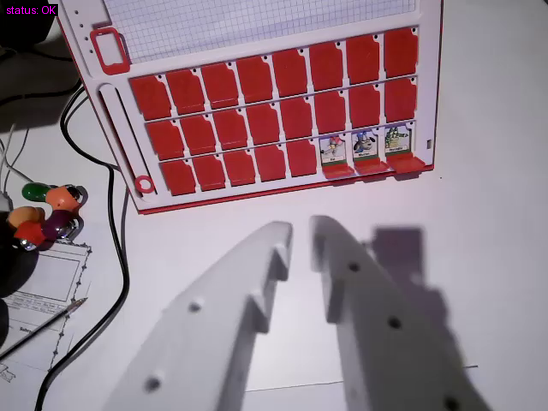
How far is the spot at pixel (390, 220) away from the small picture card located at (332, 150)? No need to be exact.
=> 9 centimetres
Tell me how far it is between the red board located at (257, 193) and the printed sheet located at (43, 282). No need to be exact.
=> 24 centimetres
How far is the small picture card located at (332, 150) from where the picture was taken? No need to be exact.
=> 29 centimetres
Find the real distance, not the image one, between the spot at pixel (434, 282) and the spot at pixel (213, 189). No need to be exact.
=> 23 centimetres
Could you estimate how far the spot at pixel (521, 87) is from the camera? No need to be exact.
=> 32 centimetres
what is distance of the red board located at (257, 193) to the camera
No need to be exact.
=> 31 centimetres
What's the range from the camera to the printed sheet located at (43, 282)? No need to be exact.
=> 31 centimetres
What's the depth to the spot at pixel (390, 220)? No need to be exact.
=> 29 centimetres
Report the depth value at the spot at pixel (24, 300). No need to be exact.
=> 30 centimetres
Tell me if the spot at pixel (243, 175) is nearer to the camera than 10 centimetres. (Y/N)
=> N
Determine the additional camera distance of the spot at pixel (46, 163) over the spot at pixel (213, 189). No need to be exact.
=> 5 centimetres
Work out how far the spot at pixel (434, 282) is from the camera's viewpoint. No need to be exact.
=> 27 centimetres
